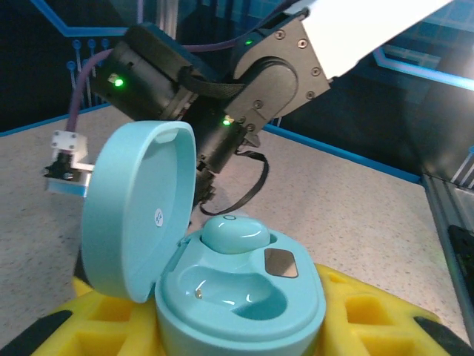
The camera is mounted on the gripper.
<question>Suppose the case lid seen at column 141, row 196 and the earbud seen at column 227, row 233 swapped spots. In the image, which side of the earbud seen at column 227, row 233 would the case lid then be on: left or right?</question>
<answer>right</answer>
<question>If the case lid were moved halfway toward the earbud seen at column 227, row 233, would it then be right of the earbud seen at column 227, row 233 in the camera's view?</question>
<answer>no</answer>
